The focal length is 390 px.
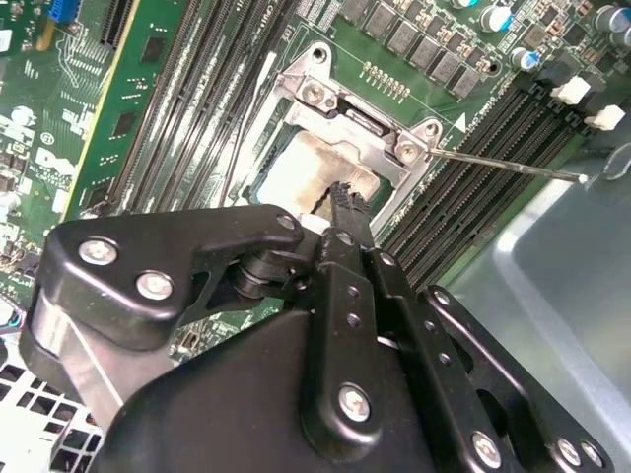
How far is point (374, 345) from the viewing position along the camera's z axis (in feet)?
0.257

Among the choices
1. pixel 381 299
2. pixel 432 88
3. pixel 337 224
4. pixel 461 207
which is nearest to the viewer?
pixel 381 299

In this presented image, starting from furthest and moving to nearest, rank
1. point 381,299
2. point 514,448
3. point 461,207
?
point 461,207
point 381,299
point 514,448

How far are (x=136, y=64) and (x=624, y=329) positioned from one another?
18.5 centimetres

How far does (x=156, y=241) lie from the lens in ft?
0.256

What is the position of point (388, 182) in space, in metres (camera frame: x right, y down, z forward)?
(0.033, -0.023, 0.171)

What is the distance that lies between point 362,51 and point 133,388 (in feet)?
0.453

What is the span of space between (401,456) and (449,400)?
0.014 metres

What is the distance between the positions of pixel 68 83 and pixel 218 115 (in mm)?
60

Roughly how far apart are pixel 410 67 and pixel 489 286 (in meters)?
0.106

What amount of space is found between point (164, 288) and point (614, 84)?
0.616 ft

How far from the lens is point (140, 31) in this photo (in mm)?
121

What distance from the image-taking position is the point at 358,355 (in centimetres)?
7.3

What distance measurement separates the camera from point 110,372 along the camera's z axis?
61 mm

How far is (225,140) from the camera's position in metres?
0.165

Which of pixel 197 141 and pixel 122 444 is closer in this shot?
pixel 122 444

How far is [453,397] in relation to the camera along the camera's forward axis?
2.89 inches

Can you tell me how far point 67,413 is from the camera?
9.46 inches

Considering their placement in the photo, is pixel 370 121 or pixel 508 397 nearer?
pixel 508 397

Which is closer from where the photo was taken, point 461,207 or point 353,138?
point 353,138

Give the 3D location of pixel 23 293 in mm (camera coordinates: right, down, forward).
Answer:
(-156, 31, 208)

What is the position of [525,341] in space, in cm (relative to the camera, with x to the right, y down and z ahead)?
(8.5, 4.3, 15.6)

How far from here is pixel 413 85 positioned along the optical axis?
6.15 inches
